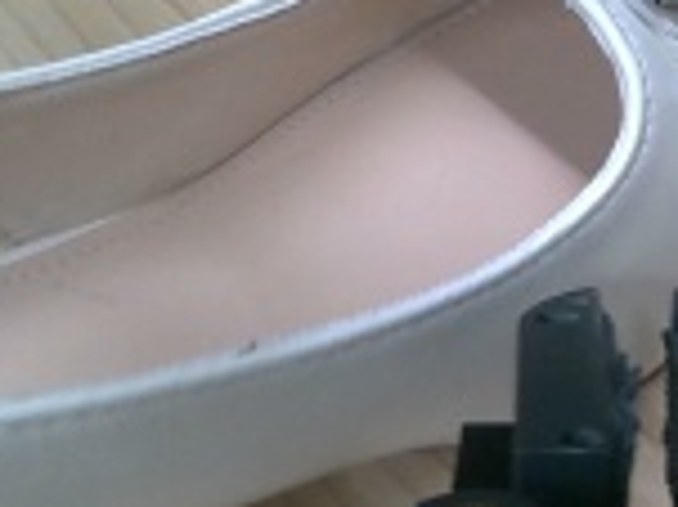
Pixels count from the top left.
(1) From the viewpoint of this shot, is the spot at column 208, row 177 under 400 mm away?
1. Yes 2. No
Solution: 1. Yes
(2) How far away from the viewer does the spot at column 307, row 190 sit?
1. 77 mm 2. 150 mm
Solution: 2. 150 mm
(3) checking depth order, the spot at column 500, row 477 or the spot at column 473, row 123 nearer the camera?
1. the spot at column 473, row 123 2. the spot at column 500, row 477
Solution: 2. the spot at column 500, row 477
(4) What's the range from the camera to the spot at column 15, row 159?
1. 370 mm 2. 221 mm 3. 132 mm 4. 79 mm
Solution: 3. 132 mm
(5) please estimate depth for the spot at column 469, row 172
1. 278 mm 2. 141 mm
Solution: 2. 141 mm
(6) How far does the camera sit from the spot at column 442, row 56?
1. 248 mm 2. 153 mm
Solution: 2. 153 mm
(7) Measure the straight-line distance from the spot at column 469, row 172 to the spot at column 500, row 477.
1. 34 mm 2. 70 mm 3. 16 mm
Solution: 2. 70 mm
